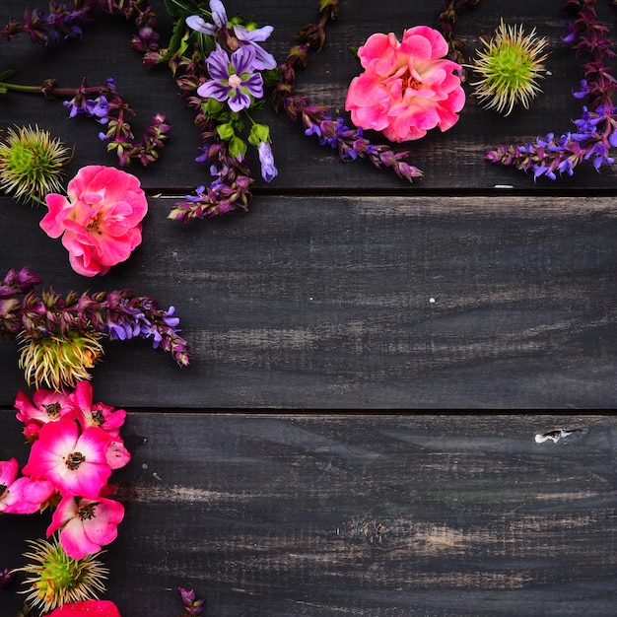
Q1. From the camera, how far is the pink rose bloom at top @ column 405, row 85?
[1] 10.5 inches
[2] 19.1 inches
A1. [2] 19.1 inches

Q2. For this image, is point column 589, row 96 less than 47 inches away from the camera?
[1] No
[2] Yes
A2. [2] Yes

Q3. From this vantage point, how far off is the purple flower bud @ column 267, row 162?
[1] 19.1 inches
[2] 13.0 inches
A3. [1] 19.1 inches

Q4. What's the spatial distance between the spiky seed pod @ column 509, row 68 and the purple flower bud @ column 267, row 162?
[1] 9.7 inches
[2] 13.8 inches
[3] 6.8 inches
[4] 4.8 inches
A4. [4] 4.8 inches

Q5. The spiky seed pod @ column 509, row 68 is how far from the camera?
[1] 30.6 inches
[2] 19.0 inches
A5. [2] 19.0 inches

Q6. Camera distance of point column 24, row 447?
[1] 62.1 inches
[2] 109.7 inches
[3] 19.9 inches
[4] 35.1 inches
A6. [3] 19.9 inches

Q7. Tell me the distance from the camera to point column 323, row 37.
[1] 4.9 inches
[2] 9.8 inches
[3] 19.7 inches
A7. [3] 19.7 inches

